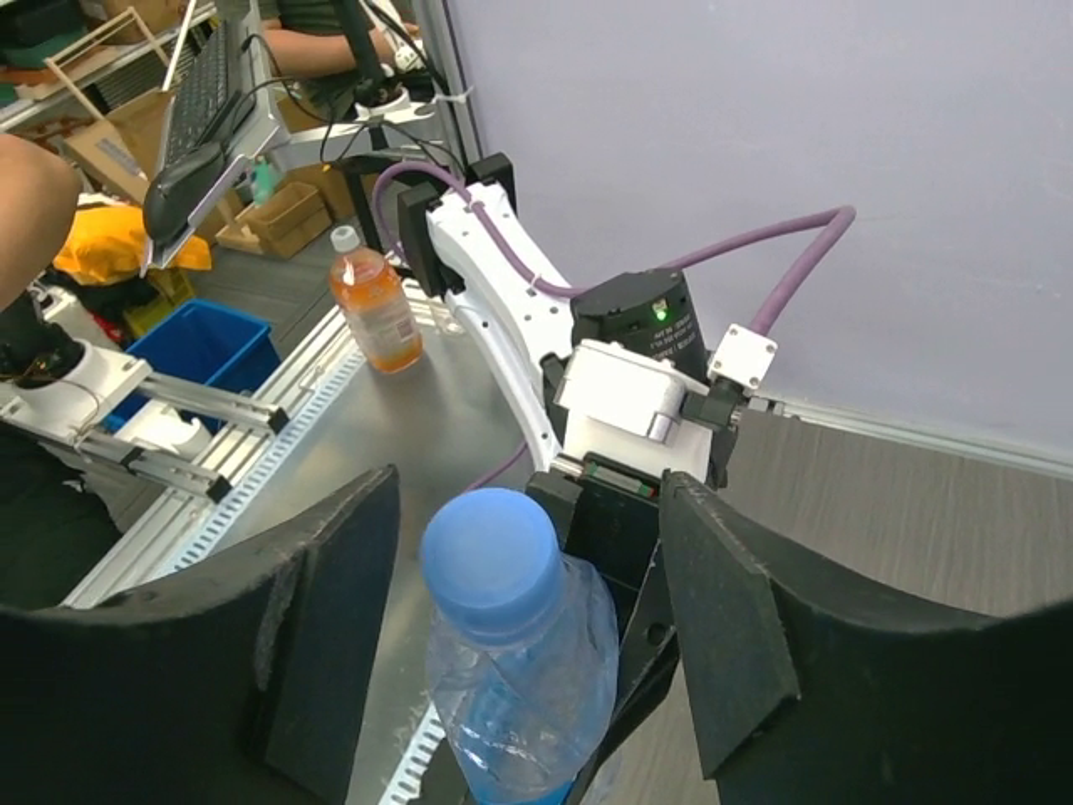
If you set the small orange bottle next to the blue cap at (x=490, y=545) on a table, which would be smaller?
The blue cap.
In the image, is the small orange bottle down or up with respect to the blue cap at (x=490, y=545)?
Up.
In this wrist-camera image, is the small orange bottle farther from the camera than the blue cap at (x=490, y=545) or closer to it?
Farther.
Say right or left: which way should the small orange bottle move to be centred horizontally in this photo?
Right.
